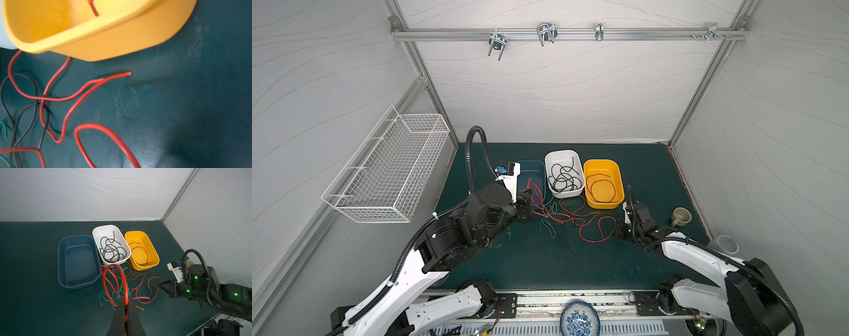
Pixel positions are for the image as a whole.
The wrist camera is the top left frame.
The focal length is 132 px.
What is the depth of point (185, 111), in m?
0.115
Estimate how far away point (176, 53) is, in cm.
11.9
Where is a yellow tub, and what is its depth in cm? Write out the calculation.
Pixel: (112, 41)
Edge pixels: (4, 25), (183, 25)
Size in pixels = 183 - 4 = 179 px
Real size ~ 14.4 cm
Distance from the camera = focal length * real size / size in pixels = 132 * 14.4 / 179 = 10.6 cm
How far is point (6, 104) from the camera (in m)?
0.230
